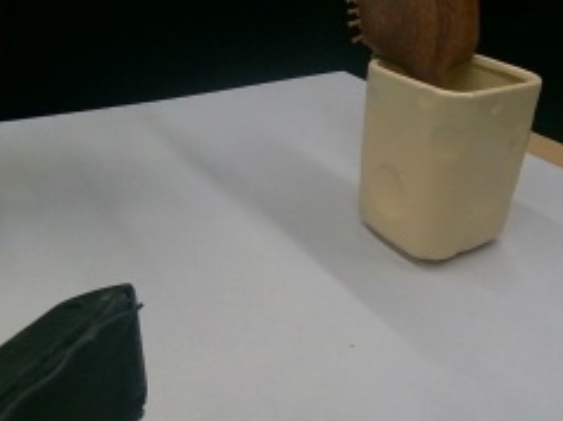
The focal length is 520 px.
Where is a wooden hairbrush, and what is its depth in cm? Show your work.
Position in the image: (416, 20)
Opposite edges: (359, 34), (478, 34)
Span in pixels = 478 - 359 = 119 px
True span ≈ 7.0 cm
Depth = focal length * true span / span in pixels = 520 * 7.0 / 119 = 30.6 cm
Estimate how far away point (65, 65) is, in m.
0.585
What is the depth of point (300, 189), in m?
0.403
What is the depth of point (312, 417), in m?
0.230
